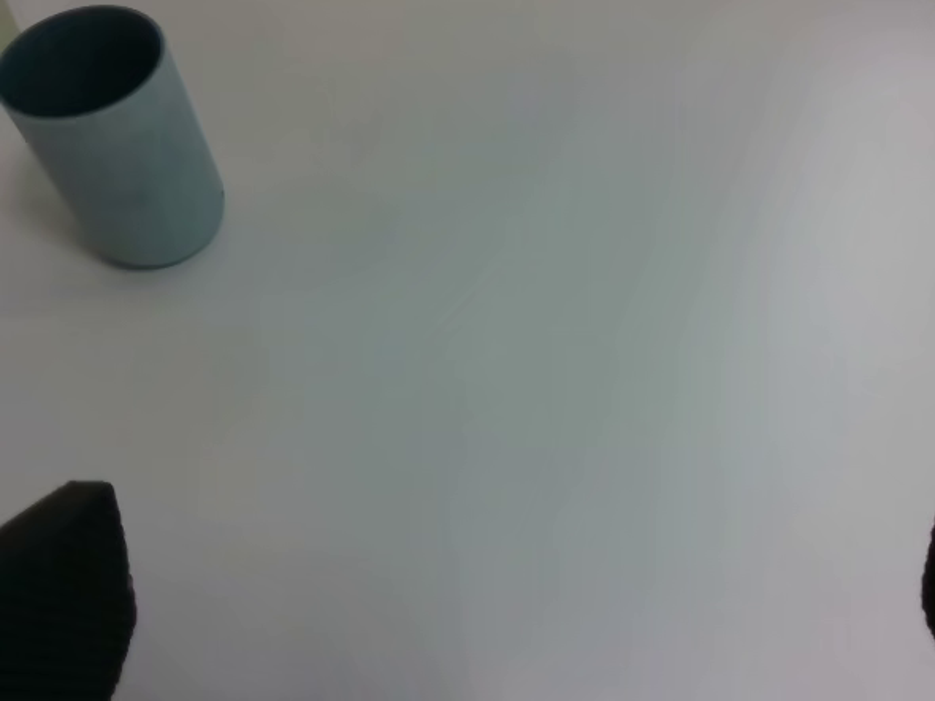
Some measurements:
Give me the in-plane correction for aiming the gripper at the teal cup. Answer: 155 millimetres left, 0 millimetres up.
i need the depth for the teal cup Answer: About 375 millimetres.
